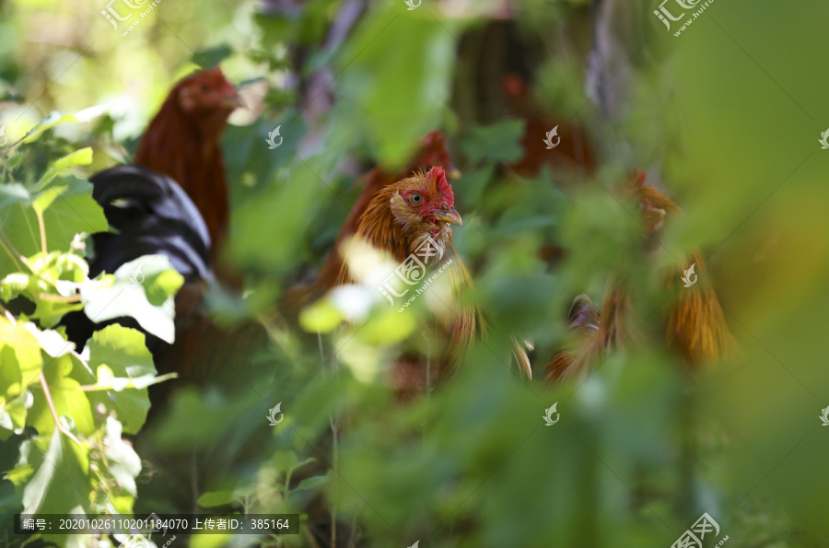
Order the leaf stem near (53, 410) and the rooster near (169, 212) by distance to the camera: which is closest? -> the leaf stem
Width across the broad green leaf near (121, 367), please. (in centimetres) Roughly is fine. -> approximately 6 cm
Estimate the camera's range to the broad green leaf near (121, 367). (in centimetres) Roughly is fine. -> approximately 43 cm
